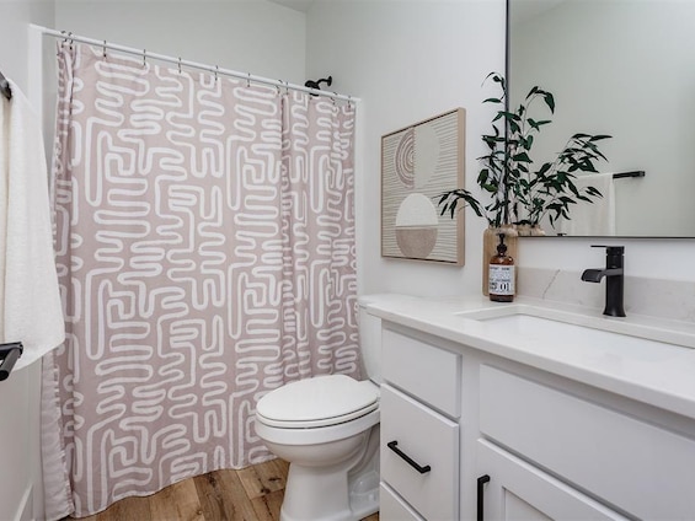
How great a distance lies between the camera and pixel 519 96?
1.31 m

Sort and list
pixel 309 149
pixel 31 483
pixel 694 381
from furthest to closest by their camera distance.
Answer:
pixel 309 149 → pixel 31 483 → pixel 694 381

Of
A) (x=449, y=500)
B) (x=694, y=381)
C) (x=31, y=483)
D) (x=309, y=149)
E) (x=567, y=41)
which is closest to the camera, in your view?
(x=694, y=381)

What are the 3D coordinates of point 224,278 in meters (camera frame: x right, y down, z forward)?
(-0.56, 0.08, 1.79)

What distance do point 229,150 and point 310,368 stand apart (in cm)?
114

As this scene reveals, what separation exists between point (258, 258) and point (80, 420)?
37.5 inches

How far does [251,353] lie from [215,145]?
3.19ft

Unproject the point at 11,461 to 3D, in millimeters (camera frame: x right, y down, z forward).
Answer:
(-1060, 634, 1225)

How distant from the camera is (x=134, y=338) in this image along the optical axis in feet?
5.30

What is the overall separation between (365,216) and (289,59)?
4.43 feet

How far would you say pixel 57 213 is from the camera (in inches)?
58.0

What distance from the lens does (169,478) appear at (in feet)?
5.56

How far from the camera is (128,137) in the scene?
1583mm

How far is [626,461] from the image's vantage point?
1.84ft

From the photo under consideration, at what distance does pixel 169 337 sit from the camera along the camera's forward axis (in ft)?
5.54

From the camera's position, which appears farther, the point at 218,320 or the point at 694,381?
the point at 218,320

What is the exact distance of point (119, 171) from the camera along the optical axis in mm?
1568

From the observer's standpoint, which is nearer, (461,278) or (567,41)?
(567,41)

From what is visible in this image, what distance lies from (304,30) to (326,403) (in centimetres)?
248

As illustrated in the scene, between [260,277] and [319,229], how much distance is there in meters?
0.39

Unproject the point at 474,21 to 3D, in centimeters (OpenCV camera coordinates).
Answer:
(47, -90, 148)

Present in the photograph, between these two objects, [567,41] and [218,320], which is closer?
[567,41]

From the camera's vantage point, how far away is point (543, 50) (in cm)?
125
